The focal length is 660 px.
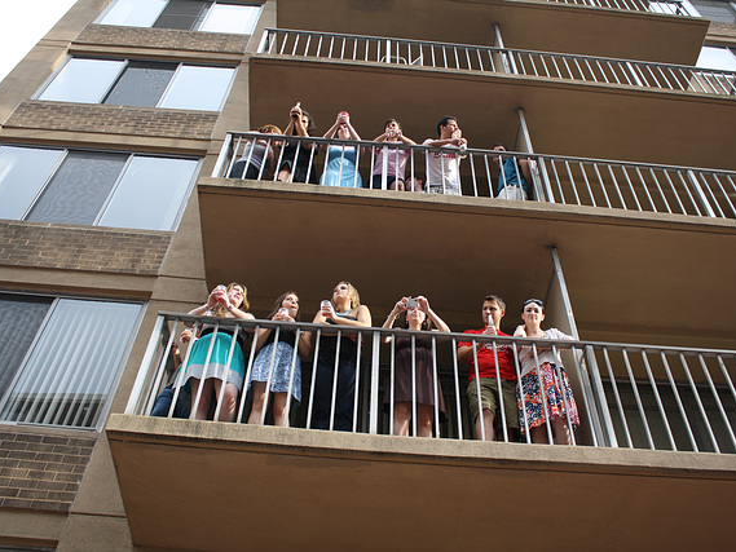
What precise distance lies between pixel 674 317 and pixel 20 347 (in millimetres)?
7454

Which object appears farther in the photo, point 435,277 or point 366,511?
point 435,277

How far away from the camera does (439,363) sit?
24.0ft

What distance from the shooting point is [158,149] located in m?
9.92

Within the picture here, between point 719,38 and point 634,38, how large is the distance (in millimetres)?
3915

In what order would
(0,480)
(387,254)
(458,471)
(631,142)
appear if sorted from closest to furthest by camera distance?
(458,471) < (0,480) < (387,254) < (631,142)

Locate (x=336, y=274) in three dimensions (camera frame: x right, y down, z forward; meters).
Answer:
(-0.35, -0.01, 7.52)

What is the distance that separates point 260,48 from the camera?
9.99 meters

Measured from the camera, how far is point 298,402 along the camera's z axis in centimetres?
544

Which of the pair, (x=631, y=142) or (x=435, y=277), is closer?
(x=435, y=277)

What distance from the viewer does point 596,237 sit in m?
7.13

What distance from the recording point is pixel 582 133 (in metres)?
9.97

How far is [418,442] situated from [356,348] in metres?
1.38

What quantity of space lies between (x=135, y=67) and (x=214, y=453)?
904 cm

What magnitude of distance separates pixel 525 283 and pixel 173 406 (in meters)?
4.21

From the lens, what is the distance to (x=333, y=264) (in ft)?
24.5

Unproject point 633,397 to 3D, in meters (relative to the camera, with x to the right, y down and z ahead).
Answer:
(3.05, 1.40, 7.50)

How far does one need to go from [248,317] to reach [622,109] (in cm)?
679

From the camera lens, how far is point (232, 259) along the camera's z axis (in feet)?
24.6

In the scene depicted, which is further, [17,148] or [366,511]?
[17,148]

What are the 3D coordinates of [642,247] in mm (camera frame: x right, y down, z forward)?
(3035, -315, 7220)

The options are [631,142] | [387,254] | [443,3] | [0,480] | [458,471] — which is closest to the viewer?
[458,471]

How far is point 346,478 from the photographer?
482 centimetres
